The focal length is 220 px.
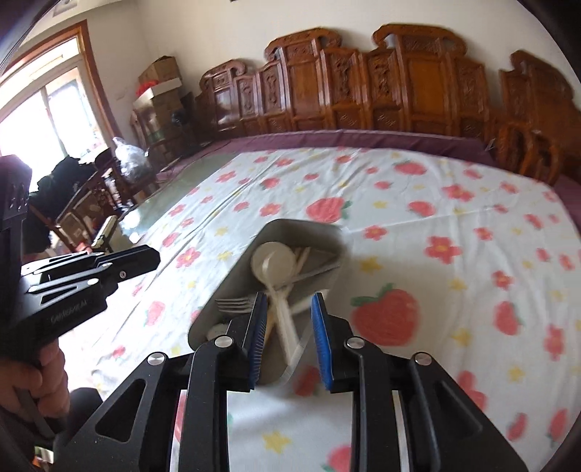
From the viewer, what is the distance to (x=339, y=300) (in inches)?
10.20

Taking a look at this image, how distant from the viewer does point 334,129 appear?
115.9 centimetres

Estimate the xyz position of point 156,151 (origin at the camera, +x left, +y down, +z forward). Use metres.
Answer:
(1.036, -0.729, 1.418)

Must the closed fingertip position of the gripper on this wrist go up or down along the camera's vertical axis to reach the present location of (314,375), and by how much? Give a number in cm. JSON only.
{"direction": "down", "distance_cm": 9.7}

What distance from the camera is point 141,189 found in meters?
1.475

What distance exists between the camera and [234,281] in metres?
0.267

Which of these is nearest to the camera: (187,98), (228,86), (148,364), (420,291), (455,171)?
(148,364)

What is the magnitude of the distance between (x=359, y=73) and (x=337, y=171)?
892 millimetres

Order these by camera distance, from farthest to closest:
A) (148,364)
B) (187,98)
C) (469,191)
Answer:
(187,98), (469,191), (148,364)

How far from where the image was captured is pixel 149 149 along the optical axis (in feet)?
4.366

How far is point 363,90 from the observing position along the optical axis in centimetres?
94.2

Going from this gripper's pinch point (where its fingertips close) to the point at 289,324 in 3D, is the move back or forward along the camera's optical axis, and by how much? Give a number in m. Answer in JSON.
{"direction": "forward", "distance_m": 0.091}

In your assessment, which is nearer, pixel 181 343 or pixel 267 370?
pixel 267 370

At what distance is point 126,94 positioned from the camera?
52.73 inches

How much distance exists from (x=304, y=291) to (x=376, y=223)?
16.6 centimetres

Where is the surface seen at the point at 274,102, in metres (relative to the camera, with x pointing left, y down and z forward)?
(0.095, -0.926, 1.245)

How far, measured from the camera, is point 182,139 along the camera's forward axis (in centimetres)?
155.4

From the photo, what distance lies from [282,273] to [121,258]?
190 mm

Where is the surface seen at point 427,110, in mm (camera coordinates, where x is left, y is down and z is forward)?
(-703, -681, 820)

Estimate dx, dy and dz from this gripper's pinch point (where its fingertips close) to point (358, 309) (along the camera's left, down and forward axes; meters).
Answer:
(-0.079, 0.038, 0.115)

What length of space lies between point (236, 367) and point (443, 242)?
0.327 metres

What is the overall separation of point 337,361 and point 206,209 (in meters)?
0.511

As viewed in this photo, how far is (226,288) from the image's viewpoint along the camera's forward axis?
25.5 centimetres

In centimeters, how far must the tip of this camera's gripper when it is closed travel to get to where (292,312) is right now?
13.1

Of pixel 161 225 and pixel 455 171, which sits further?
pixel 161 225

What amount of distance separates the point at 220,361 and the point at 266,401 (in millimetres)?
168

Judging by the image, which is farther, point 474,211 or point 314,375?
point 474,211
